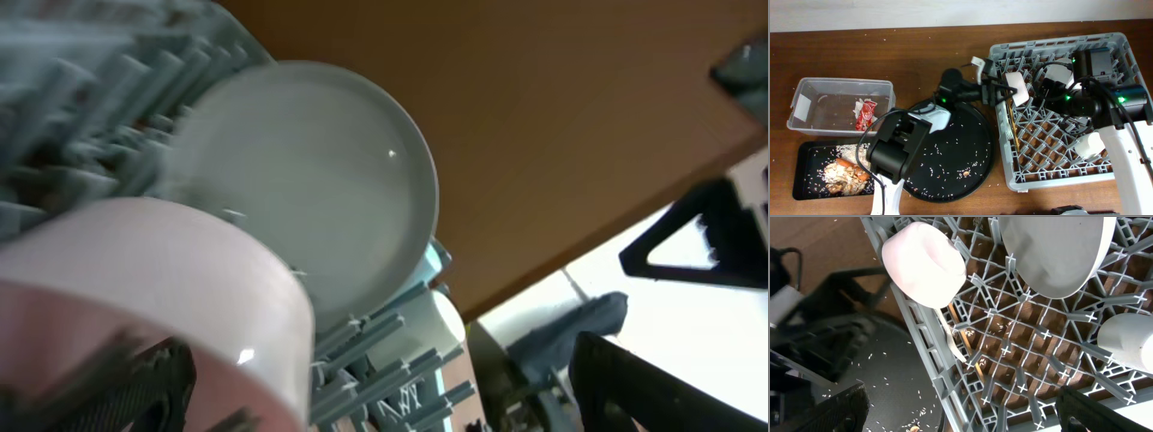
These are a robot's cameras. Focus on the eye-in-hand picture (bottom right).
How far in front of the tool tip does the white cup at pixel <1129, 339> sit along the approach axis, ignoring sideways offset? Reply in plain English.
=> Looking down the gripper's axis, the fingertips are behind the white cup at pixel <1129, 339> by 12.4 cm.
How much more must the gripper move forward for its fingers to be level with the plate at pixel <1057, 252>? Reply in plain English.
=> Ignoring sideways offset, the plate at pixel <1057, 252> is ahead of the fingertips along the gripper's axis by 16.9 cm.
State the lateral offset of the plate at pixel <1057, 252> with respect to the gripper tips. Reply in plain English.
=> The side offset from the fingertips to the plate at pixel <1057, 252> works out to 11.3 cm right.
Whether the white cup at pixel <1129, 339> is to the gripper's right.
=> Yep
